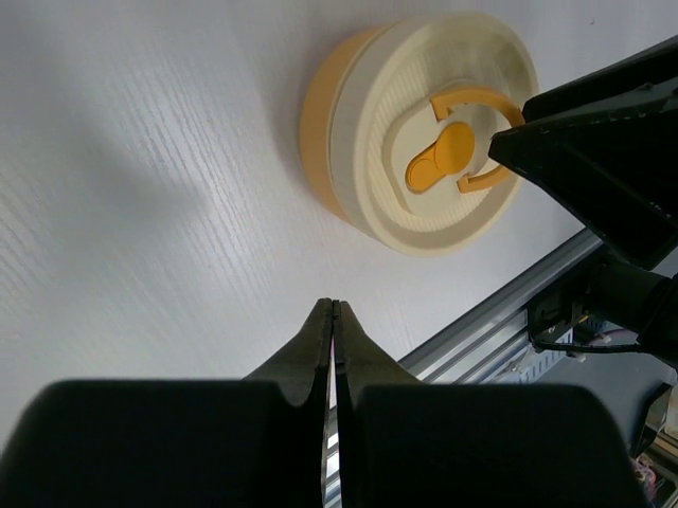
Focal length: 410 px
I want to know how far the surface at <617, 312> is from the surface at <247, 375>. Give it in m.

My estimate is 0.366 m.

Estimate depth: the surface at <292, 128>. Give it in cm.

The depth is 22.3 cm.

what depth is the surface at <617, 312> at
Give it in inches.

I'd say 16.0 in.

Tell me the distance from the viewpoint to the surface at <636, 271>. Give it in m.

Depth: 0.409 m.

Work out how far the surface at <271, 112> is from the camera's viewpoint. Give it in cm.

Approximately 21.5 cm.

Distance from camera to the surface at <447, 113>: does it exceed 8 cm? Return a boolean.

True

